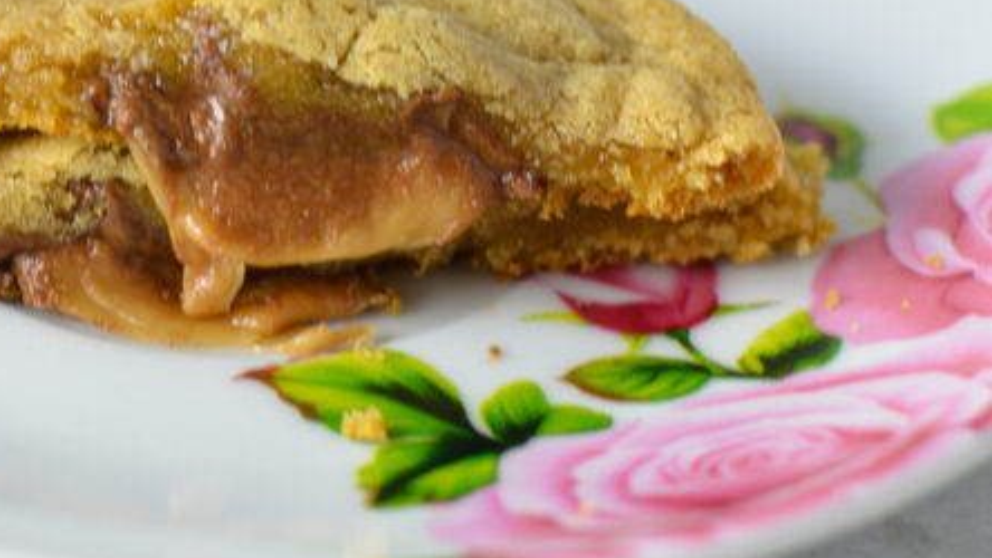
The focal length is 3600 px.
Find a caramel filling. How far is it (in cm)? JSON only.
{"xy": [300, 172], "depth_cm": 28.7}
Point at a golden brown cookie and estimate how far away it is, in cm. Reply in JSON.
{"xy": [229, 108], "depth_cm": 28.7}
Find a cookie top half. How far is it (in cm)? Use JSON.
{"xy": [262, 5], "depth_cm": 29.0}
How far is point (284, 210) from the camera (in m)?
0.285
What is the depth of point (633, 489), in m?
0.263
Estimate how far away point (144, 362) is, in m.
0.283
